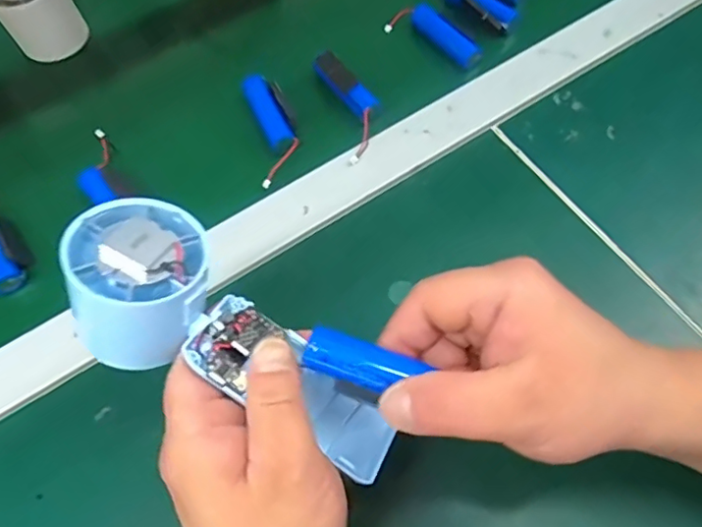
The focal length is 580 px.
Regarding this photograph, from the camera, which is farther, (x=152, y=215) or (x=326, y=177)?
(x=326, y=177)

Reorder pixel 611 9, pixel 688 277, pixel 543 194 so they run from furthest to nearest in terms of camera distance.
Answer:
pixel 611 9, pixel 543 194, pixel 688 277

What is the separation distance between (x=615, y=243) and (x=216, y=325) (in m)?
0.26

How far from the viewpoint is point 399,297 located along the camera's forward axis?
13.97 inches

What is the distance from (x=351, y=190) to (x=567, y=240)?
0.15 m

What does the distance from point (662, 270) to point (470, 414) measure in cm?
21.3

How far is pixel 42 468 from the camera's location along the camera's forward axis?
32.7 cm

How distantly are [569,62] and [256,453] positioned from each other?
1.199ft

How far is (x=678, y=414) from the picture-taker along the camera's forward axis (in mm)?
208

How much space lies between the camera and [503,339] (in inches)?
8.41

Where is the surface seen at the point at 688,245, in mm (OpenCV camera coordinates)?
(217, -12, 355)

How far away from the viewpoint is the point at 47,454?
0.33m

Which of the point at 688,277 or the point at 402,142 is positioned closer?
the point at 688,277

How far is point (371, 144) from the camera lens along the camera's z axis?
1.323ft

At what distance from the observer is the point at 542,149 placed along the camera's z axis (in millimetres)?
394

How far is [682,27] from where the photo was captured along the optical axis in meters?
0.43

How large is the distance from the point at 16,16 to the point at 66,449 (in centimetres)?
31.8

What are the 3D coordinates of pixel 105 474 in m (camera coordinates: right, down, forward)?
(-0.133, 0.114, 0.325)

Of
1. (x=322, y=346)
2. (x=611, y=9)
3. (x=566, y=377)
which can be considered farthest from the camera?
(x=611, y=9)

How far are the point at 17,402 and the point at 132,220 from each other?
0.17 metres

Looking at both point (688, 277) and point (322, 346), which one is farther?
point (688, 277)

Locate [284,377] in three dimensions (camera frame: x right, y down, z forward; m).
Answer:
(-0.026, 0.045, 0.230)

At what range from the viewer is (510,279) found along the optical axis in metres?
0.22
